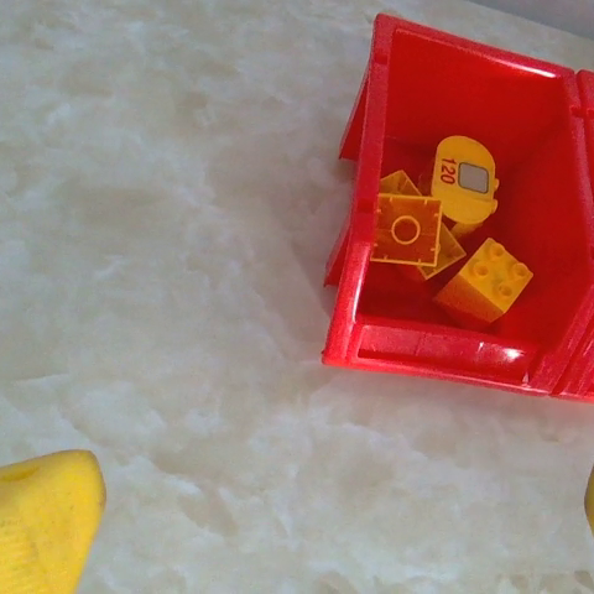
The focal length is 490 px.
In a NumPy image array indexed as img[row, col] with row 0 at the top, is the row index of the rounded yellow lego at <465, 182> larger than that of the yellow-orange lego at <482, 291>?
no
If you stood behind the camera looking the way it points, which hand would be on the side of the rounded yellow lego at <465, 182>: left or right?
right
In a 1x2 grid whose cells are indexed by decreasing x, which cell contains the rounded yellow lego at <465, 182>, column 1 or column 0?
column 0
